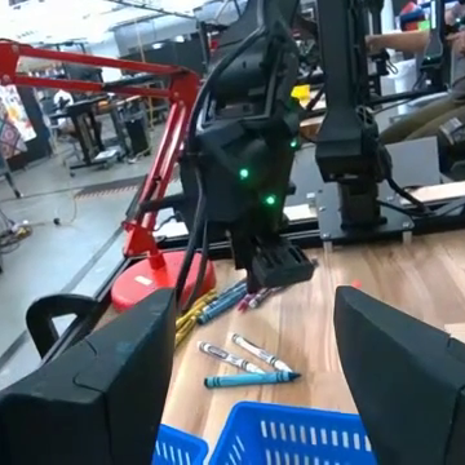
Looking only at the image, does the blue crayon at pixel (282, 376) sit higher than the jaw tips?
no

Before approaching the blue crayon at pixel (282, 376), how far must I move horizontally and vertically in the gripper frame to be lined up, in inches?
1.9 in to the right, 7.9 in down

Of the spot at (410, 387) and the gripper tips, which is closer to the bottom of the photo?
the spot at (410, 387)

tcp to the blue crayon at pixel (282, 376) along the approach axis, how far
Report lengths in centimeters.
22.4 cm

